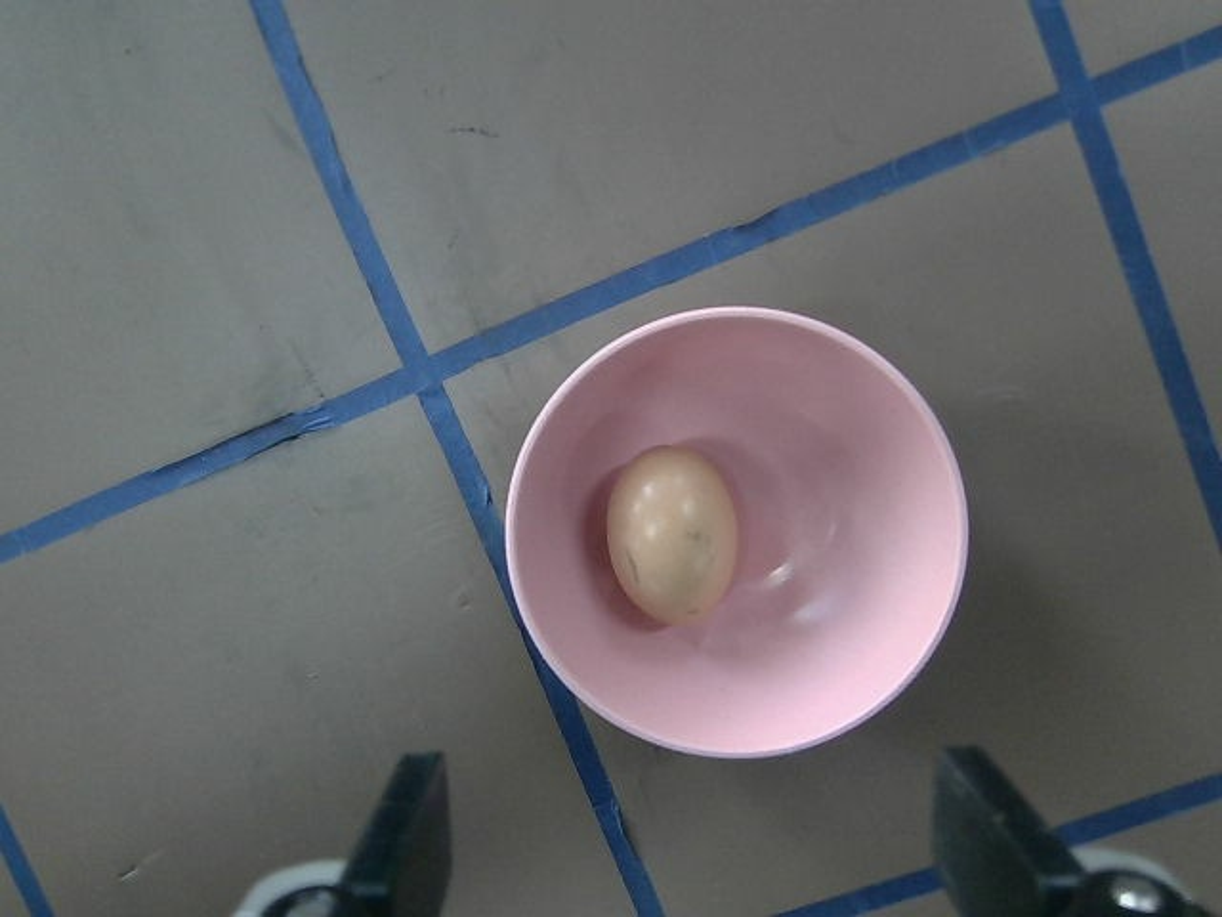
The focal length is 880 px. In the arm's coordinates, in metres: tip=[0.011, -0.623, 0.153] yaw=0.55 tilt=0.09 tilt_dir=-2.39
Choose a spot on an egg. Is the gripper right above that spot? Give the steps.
Egg: at (673, 524)
Going straight down, the gripper lands at: (688, 596)
Gap right in the image ≈ -0.005 m
Gap up in the image ≈ 0.023 m
Image right, in the arm's axes = (cos(yaw), sin(yaw)) = (cos(0.55), sin(0.55)) = (0.853, 0.523)
Image up, in the arm's axes = (-sin(yaw), cos(yaw)) = (-0.523, 0.853)
Move = gap right × image right + gap up × image up = -0.005 × (0.853, 0.523) + 0.023 × (-0.523, 0.853) = (-0.016, 0.017) m
New position = tip + move = (0.011, -0.623) + (-0.016, 0.017) = (-0.005, -0.606) m
Distance to move = √((-0.016)² + 0.017²) = 0.023 m
Lined up (within 0.02 m)? 0.023 ≥ 0.02, so no
